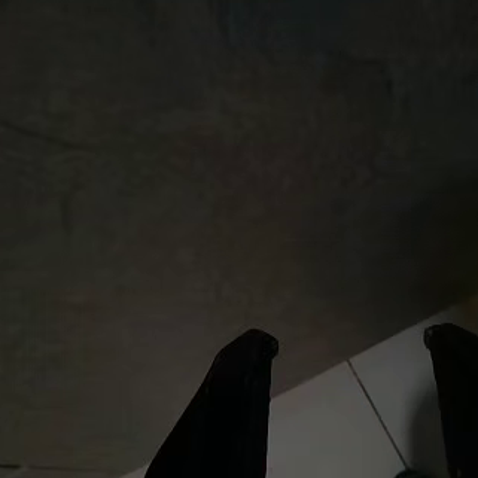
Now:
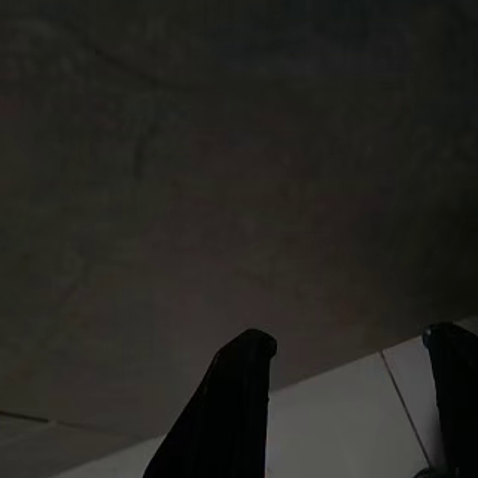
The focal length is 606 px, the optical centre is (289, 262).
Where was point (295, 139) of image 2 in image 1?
[213, 178]
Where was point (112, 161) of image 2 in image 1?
[39, 217]
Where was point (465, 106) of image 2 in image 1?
[371, 131]
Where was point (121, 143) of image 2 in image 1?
[45, 201]
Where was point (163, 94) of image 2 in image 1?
[77, 154]
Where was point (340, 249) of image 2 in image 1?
[280, 271]
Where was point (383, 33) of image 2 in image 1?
[275, 79]
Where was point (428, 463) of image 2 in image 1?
[404, 466]
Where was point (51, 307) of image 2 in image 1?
[3, 356]
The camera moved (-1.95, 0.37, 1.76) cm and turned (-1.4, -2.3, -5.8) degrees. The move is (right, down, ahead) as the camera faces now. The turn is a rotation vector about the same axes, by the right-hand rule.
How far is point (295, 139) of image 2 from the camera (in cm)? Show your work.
Same point in image 1: (213, 178)
Lens distortion: small
Without the rotation = (213, 178) rotated by (1.4, 2.3, 5.8) degrees = (247, 157)
Shift in x = 247 - 295 = -48 px
Pixels from centre = 247 - 289 = -42 px
Depth = (focal length · move right - pixels from centre · move ahead) / shift = (606 · (-1.95) - (-42) · 1.76) / (-48) = (-1181.7 - (-73.92)) / (-48) = -1107.78 / (-48) = 23.1 cm
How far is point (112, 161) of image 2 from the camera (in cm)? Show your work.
Same point in image 1: (39, 217)
Lens distortion: small
Without the rotation = (39, 217) rotated by (1.4, 2.3, 5.8) degrees = (73, 179)
Shift in x = 73 - 112 = -39 px
Pixels from centre = 73 - 289 = -216 px
Depth = (focal length · move right - pixels from centre · move ahead) / shift = (606 · (-1.95) - (-216) · 1.76) / (-39) = (-1181.7 - (-380.16)) / (-39) = -801.54 / (-39) = 20.6 cm
